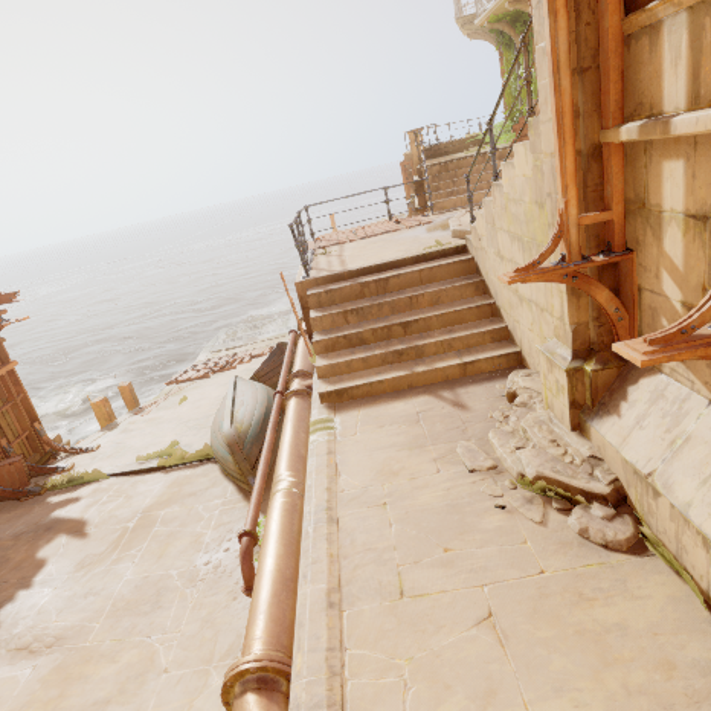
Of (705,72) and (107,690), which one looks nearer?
(705,72)

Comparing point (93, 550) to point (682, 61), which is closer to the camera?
point (682, 61)

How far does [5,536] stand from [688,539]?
10.2m

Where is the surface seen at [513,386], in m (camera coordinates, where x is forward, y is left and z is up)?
(6.02, -1.90, -0.38)

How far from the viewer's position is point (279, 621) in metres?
4.58

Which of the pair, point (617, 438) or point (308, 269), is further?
point (308, 269)

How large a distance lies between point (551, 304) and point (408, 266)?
11.8 ft

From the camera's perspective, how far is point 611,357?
437 cm

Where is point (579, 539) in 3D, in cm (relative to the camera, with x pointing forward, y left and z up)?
(389, -173, -143)

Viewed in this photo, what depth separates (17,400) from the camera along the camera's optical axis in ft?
39.5

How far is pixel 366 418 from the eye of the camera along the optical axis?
6.39 m

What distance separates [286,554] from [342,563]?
149 centimetres

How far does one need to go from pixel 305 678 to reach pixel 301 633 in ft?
1.15

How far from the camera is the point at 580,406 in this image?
15.0 ft

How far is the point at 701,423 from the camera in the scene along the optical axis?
343cm

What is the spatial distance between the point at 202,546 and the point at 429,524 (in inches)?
179

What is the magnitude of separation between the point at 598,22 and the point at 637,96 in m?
0.59

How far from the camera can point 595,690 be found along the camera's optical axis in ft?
9.39

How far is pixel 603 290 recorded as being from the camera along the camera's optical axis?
159 inches

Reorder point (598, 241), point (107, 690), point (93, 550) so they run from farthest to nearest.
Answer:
point (93, 550) → point (107, 690) → point (598, 241)

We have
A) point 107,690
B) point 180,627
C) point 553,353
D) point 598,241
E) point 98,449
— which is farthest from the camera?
point 98,449

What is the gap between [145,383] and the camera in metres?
27.5

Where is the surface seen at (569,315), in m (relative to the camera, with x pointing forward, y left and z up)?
(4.43, -1.90, 0.36)
